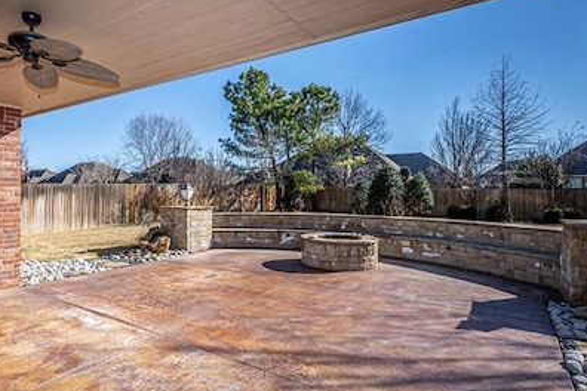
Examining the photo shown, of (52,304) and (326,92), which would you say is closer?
(52,304)

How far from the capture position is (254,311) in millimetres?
4254

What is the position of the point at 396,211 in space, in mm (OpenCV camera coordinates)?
(2675, 402, 11143)

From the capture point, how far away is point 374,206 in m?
11.3

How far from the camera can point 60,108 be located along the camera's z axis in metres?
5.21

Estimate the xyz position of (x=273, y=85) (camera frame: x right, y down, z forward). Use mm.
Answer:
(-848, -4118, 14239)

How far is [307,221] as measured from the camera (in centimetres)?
903

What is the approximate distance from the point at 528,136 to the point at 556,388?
12898mm

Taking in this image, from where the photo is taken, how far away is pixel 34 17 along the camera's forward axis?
2.34 metres

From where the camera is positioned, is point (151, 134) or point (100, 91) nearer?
point (100, 91)

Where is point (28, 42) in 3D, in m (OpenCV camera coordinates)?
(-1.85, -1.07, 2.39)

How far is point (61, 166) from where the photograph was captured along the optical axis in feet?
96.5

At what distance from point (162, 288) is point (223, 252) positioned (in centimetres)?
293

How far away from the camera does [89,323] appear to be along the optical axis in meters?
3.61

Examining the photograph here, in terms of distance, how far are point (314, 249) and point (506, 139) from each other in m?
10.3

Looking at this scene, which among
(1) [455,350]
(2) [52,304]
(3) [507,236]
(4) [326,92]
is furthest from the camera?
(4) [326,92]

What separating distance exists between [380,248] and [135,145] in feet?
58.4

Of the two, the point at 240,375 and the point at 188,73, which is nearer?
the point at 240,375

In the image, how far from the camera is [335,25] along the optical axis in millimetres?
2999

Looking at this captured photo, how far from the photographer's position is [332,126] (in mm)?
15666

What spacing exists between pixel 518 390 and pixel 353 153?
13.8 m

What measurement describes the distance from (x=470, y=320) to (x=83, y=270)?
5582mm

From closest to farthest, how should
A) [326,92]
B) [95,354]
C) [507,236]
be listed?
[95,354] < [507,236] < [326,92]
